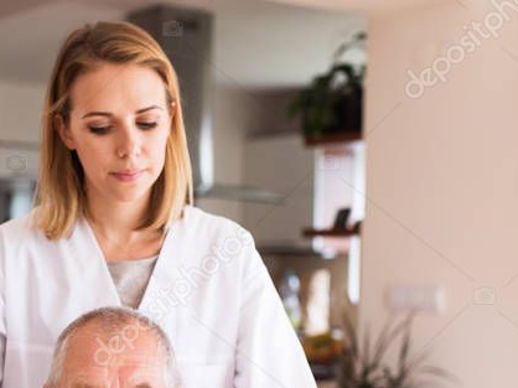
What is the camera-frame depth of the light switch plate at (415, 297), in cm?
416.8
